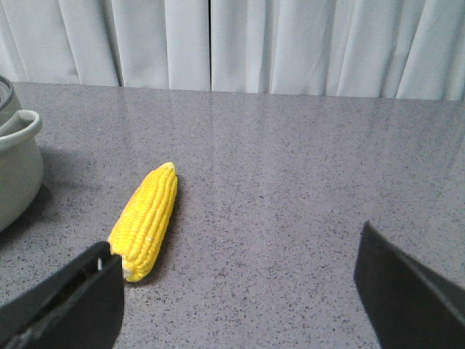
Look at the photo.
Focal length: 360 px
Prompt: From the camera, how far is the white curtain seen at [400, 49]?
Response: approx. 70 centimetres

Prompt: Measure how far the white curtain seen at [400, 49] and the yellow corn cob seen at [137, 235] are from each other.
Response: approx. 62 centimetres

